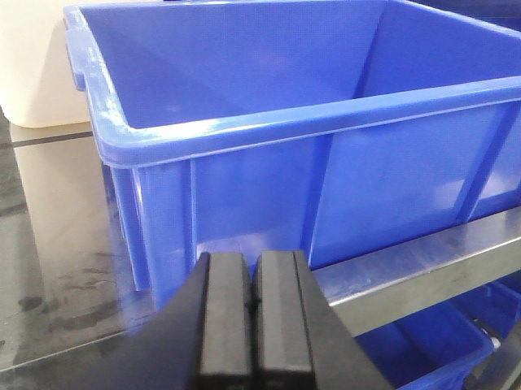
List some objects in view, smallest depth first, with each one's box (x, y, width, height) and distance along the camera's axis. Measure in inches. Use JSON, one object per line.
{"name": "blue plastic bin", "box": [65, 0, 456, 306], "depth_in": 10.4}
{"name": "beige plastic container", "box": [0, 0, 138, 128], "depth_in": 20.8}

